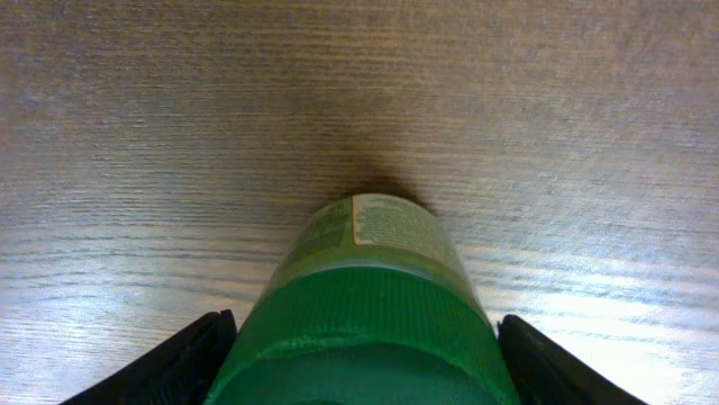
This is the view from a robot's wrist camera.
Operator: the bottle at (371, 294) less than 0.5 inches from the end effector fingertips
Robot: No.
